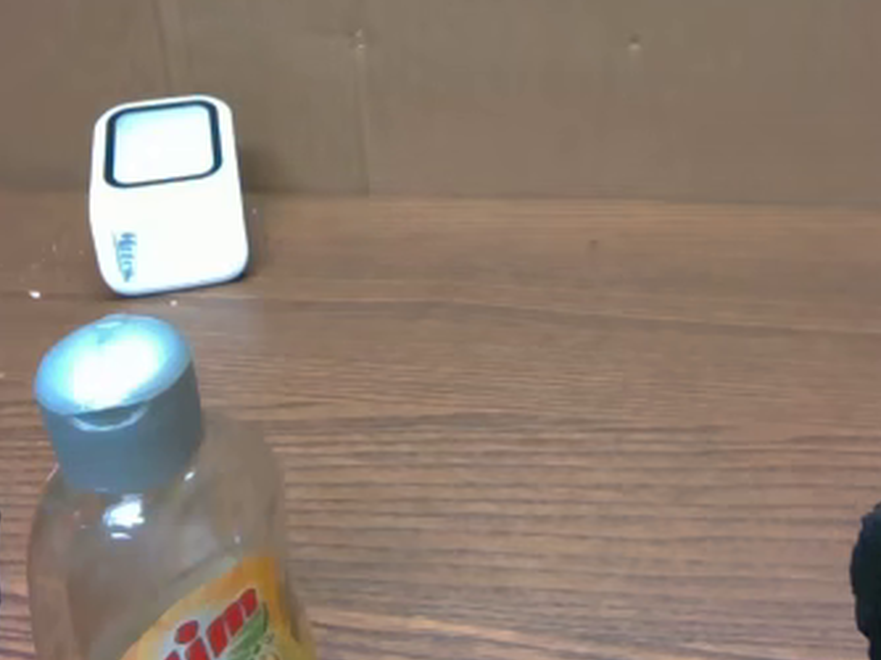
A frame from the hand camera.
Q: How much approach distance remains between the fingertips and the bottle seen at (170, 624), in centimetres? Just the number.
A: 6
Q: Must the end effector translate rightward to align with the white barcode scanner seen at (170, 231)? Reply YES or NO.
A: NO
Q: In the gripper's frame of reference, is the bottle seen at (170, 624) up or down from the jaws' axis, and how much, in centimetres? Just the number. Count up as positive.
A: -8
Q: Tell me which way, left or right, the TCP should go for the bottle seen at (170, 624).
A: left
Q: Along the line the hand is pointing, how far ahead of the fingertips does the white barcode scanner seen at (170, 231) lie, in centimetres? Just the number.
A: 39
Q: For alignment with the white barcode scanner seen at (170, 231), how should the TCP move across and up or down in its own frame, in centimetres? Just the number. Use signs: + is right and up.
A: (-17, -14)
